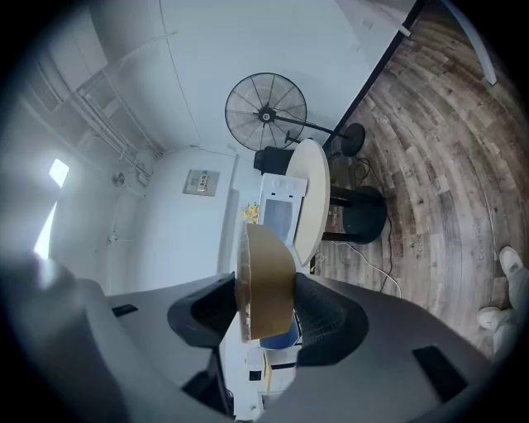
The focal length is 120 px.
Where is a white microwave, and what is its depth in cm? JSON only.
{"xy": [282, 192], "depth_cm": 69.6}
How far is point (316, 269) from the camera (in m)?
1.736
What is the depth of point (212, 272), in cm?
153.5
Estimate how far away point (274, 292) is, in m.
0.083
